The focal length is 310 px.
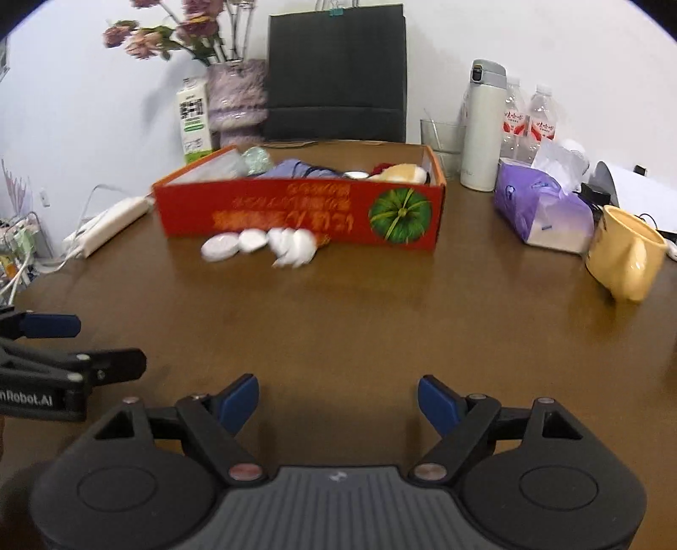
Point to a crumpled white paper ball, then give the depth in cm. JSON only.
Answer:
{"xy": [295, 250], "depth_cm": 27.4}

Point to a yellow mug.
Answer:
(626, 258)

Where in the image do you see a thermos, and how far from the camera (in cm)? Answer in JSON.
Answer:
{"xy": [482, 126], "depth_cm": 40.9}

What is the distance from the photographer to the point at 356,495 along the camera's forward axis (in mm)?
50

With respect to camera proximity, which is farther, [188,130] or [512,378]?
[188,130]

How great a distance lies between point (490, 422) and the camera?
75 mm

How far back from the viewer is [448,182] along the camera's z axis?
498 millimetres

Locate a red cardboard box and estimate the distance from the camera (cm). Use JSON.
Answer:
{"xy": [295, 213], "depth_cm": 29.8}

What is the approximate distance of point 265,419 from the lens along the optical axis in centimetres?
16.2

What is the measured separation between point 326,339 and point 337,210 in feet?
0.45

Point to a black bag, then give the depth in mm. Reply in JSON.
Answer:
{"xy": [336, 71], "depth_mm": 429}

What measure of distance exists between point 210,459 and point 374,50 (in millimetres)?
562

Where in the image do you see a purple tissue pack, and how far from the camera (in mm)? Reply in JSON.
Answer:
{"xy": [541, 207], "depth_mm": 289}

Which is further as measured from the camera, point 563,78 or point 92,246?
point 563,78

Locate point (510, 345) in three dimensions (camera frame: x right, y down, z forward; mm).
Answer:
(122, 30, 201)

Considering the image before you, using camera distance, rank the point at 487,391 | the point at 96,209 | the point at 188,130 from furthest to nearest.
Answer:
the point at 96,209
the point at 188,130
the point at 487,391

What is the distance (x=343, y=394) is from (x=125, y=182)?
1.05 metres

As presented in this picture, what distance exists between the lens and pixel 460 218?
0.37 metres

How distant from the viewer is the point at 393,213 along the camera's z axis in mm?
280

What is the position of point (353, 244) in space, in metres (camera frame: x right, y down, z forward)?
(0.013, -0.059, 0.311)

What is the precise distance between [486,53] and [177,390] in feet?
2.28

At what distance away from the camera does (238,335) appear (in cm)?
21.3

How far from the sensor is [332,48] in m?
0.41
